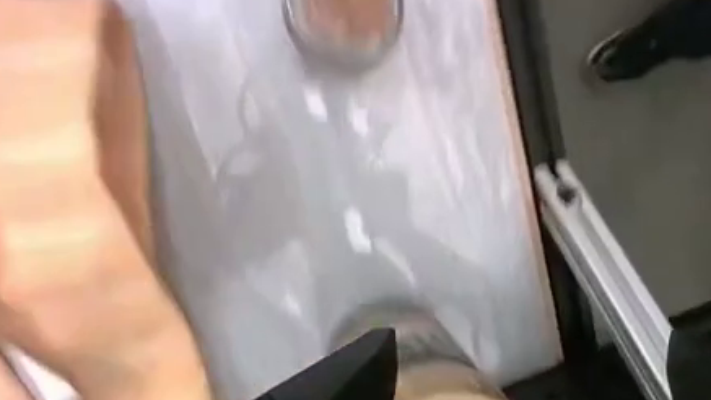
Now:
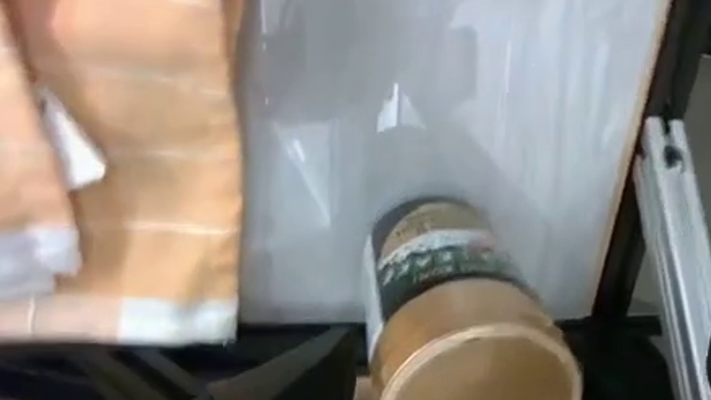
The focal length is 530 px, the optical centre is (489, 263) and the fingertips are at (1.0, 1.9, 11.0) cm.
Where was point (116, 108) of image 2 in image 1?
[67, 335]
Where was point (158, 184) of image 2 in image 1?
[128, 388]
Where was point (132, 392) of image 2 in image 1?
out of view
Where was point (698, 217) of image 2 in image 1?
[610, 238]
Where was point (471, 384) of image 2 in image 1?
out of view
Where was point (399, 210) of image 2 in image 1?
[346, 327]
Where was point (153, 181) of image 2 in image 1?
[123, 387]
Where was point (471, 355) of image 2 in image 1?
out of view
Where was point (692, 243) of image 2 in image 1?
[612, 263]
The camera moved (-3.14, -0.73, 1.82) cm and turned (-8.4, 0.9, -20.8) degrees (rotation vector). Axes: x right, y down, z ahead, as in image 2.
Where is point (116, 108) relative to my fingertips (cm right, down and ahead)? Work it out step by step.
Same point in image 1: (67, 335)
Lens distortion: small
Corrected for the turn = (67, 335) rotated by (8.4, -0.9, 20.8) degrees = (64, 99)
Shift in x = 64 − 116 = -52 px
Pixels from centre = 64 − 489 = -425 px
Depth = (focal length × move right − pixels from centre × move ahead) / shift = (530 × (-3.14) − (-425) × 1.82) / (-52) = (-1664.2 − (-773.5)) / (-52) = -890.7 / (-52) = 17.1 cm
Right of the camera ≈ -12.3 cm
Down from the camera ≈ -5.1 cm
Offset = (right, down, depth) − fingertips = (-12.3, -5.1, 17.1) − (1.0, 1.9, 11.0) = (-13.3, -7.0, 6.1) cm
Between the fingers? no
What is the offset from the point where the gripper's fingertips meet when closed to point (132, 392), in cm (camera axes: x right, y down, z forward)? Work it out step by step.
Same point in image 1: out of view, so can't triangulate
Depth ≈ 19.1 cm
Right of the camera ≈ -13.1 cm
Down from the camera ≈ 4.7 cm
Offset = (right, down, depth) − fingertips = (-13.1, 4.7, 19.1) − (1.0, 1.9, 11.0) = (-14.1, 2.8, 8.1) cm
Between the fingers? no
